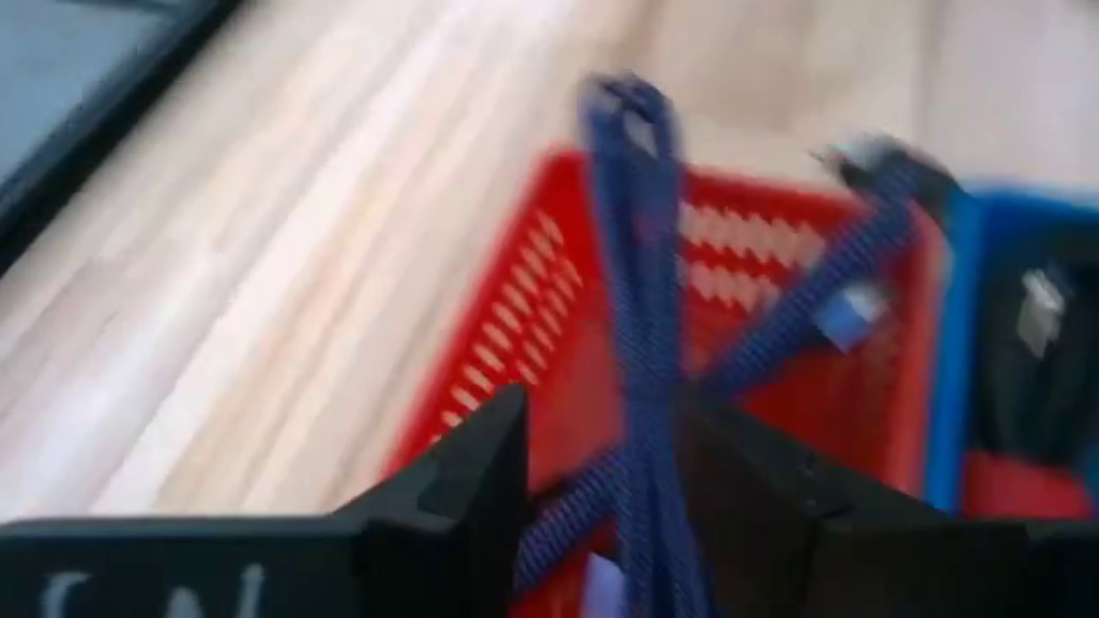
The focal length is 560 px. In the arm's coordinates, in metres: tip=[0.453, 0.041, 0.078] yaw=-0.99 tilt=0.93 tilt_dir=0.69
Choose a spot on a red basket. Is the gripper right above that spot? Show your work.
Red basket: pixel (742, 206)
Spot straight below the gripper: (615, 463)
Error right in the image: about 0.043 m
Error up in the image: about 0.073 m
Image right, in the arm's axes = (cos(yaw), sin(yaw)) = (cos(-0.99), sin(-0.99)) = (0.549, -0.836)
Image up, in the arm's axes = (-sin(yaw), cos(yaw)) = (0.836, 0.549)
Move = error right * image right + error up * image up = 0.043 * (0.549, -0.836) + 0.073 * (0.836, 0.549) = (0.085, 0.004) m
Target = tip + move = (0.453, 0.041) + (0.085, 0.004) = (0.538, 0.045) m
Length of the move = sqrt(0.085^2 + 0.004^2) = 0.085 m
Lined up (within 0.02 m)? 0.085 >= 0.02, so no
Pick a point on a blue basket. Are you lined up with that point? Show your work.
Blue basket: pixel (998, 215)
Spot straight below the gripper: (615, 463)
Error right in the image: about 0.104 m
Error up in the image: about 0.057 m
Image right, in the arm's axes = (cos(yaw), sin(yaw)) = (cos(-0.99), sin(-0.99)) = (0.549, -0.836)
Image up, in the arm's axes = (-sin(yaw), cos(yaw)) = (0.836, 0.549)
Move = error right * image right + error up * image up = 0.104 * (0.549, -0.836) + 0.057 * (0.836, 0.549) = (0.105, -0.056) m
Target = tip + move = (0.453, 0.041) + (0.105, -0.056) = (0.558, -0.015) m
Length of the move = sqrt(0.105^2 + (-0.056)^2) = 0.119 m
Lined up (within 0.02 m)? 0.119 >= 0.02, so no
